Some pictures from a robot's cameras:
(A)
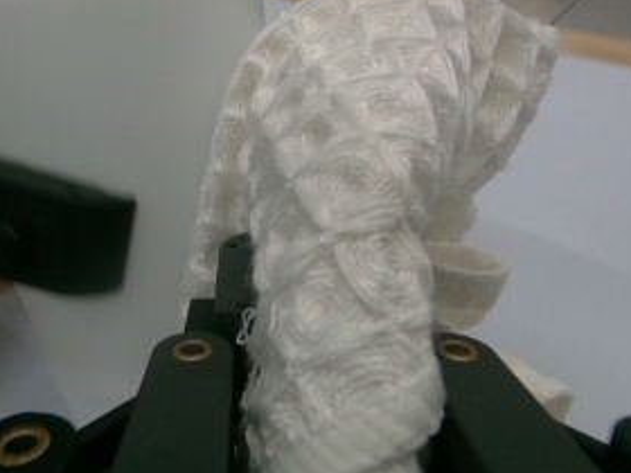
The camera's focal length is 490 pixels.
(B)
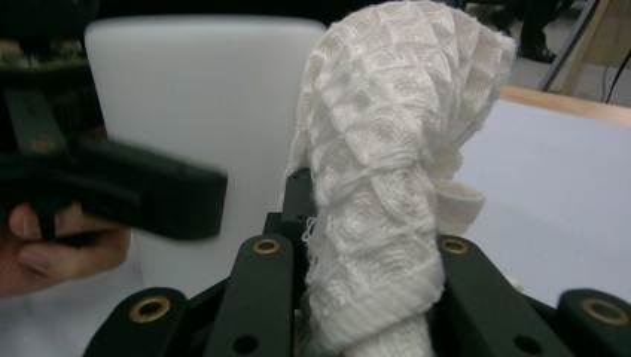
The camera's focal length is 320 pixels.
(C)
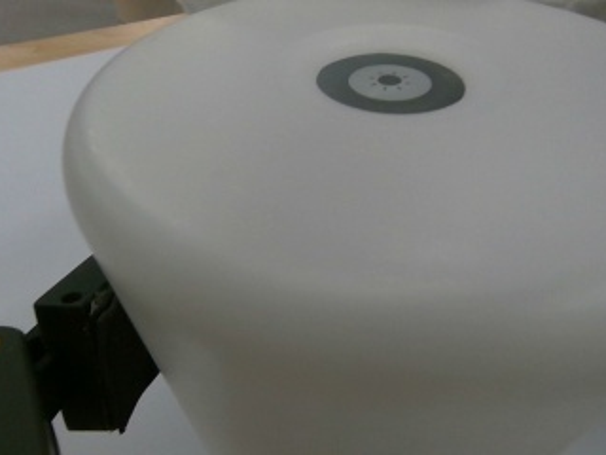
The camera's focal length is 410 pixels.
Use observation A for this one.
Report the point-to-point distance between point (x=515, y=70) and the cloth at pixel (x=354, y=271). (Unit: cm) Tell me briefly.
roughly 5.5 cm
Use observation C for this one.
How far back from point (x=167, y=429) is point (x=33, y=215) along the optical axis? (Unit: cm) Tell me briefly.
Roughly 6.6 cm farther from the camera.
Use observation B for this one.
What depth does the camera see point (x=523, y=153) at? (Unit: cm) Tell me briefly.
Maybe 29.5 cm.
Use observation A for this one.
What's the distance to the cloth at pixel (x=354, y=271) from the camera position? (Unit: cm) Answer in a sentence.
It's roughly 6.5 cm from the lens.
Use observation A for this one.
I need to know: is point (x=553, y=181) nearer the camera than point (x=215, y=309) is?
No.
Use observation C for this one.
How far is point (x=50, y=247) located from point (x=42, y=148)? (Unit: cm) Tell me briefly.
Looks like 8.7 cm.
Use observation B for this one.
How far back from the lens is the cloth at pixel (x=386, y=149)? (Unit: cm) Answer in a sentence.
It's 6.4 cm away.
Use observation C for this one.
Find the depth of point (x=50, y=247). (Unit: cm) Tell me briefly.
Estimated at 20.8 cm.
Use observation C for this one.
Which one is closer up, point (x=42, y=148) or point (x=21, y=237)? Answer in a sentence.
It looks like point (x=21, y=237) is nearer.
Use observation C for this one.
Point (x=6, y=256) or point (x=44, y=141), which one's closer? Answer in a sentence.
That's point (x=6, y=256).
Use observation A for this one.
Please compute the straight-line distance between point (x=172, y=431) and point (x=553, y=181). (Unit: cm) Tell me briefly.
Roughly 26.1 cm.
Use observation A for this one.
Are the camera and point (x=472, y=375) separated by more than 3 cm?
Yes.
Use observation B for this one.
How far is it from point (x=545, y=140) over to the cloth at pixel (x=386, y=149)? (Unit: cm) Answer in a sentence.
I'd say 32.2 cm.
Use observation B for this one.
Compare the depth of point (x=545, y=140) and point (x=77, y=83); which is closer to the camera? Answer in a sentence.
That's point (x=77, y=83).
